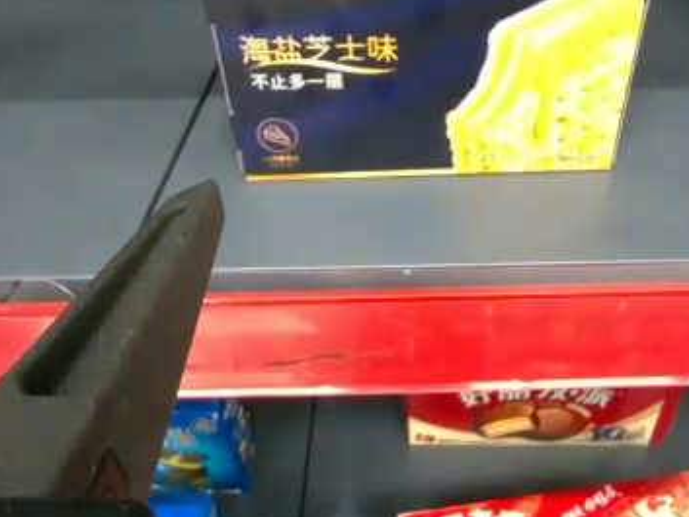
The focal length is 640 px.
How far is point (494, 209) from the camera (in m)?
0.253
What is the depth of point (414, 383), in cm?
23.5
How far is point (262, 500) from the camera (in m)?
0.579
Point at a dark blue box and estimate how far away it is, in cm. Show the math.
Position in the image: (440, 39)
Edge pixels: (214, 42), (642, 29)
Size in the image = √((642 − 214)² + (42 − 29)²) = 428 px
True size ≈ 15.6 cm
Depth = focal length × true size ÷ size in the image = 640 × 15.6 ÷ 428 = 23.3 cm
